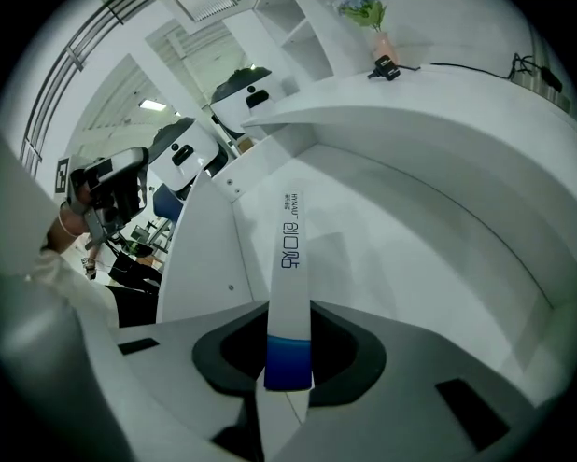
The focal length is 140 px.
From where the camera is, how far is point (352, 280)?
133 mm

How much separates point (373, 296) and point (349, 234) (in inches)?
2.94

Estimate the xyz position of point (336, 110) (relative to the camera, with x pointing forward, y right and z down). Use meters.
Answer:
(0.081, 0.035, -0.088)

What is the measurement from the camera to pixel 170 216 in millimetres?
1301

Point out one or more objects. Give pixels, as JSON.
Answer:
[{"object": "drawer floor", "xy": [422, 264]}]

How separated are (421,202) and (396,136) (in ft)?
0.30

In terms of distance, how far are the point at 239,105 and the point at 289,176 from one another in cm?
90.8

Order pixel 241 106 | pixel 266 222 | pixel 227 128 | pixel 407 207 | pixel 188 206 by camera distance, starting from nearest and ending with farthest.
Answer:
pixel 407 207 → pixel 188 206 → pixel 266 222 → pixel 241 106 → pixel 227 128

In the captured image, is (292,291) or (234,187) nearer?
(292,291)

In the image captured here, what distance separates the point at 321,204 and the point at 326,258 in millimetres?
87

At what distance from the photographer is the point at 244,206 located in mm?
313

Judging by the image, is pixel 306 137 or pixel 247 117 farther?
pixel 247 117

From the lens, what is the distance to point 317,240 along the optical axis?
0.584 feet

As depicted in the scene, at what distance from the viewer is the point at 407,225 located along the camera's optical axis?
0.13 metres

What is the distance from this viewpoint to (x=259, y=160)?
0.32m

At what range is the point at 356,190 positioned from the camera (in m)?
0.19

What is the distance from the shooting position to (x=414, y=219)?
5.12 inches

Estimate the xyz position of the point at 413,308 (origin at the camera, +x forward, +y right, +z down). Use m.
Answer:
(0.091, 0.111, 0.069)
